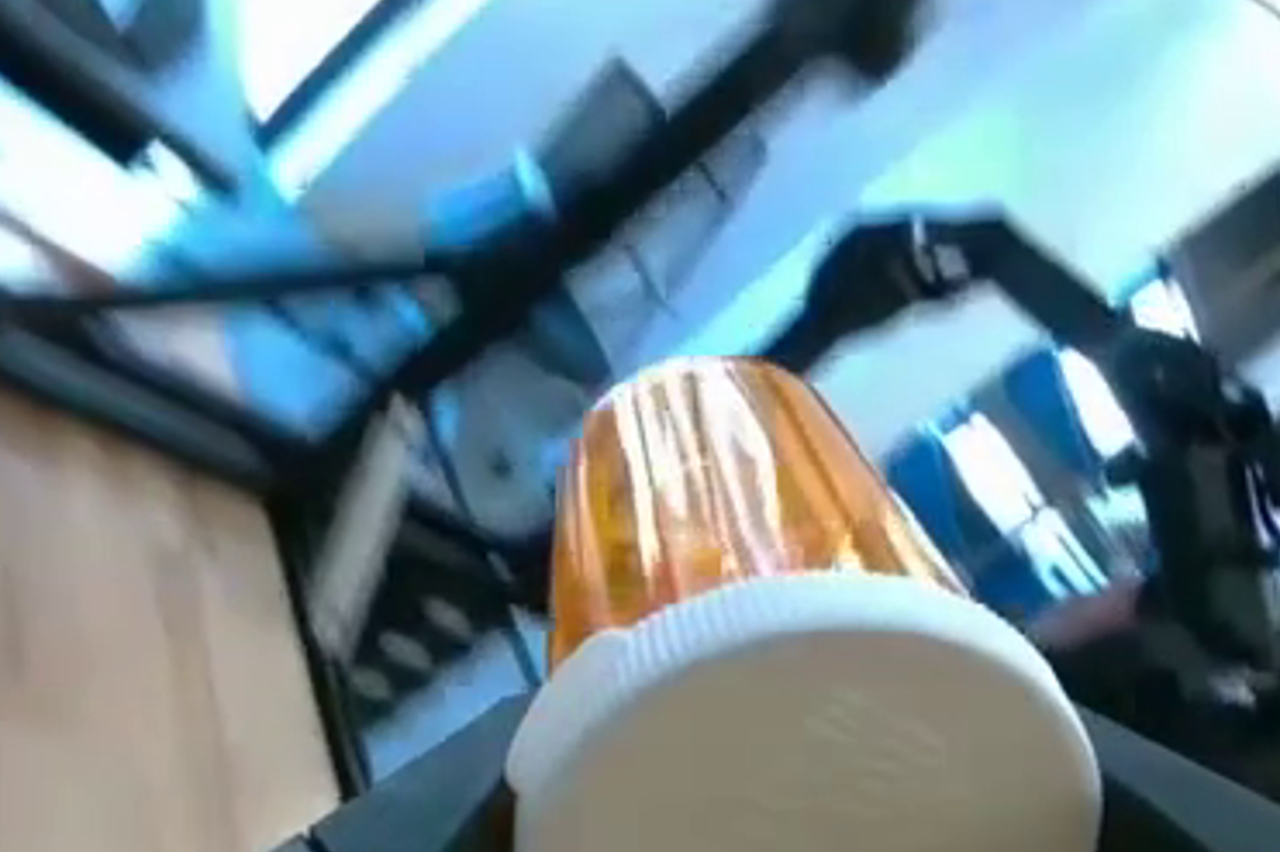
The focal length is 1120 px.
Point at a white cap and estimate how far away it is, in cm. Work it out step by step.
Location: (802, 770)
Endpoints: (519, 837), (1098, 800)
Size in pixels = √((1098 − 519)² + (837 − 800)²) = 580 px
True size ≈ 4.4 cm
Distance from the camera = focal length × true size ÷ size in pixels = 1120 × 4.4 ÷ 580 = 8.5 cm
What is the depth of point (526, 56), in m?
3.014
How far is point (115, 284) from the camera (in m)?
0.584
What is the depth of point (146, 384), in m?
0.657
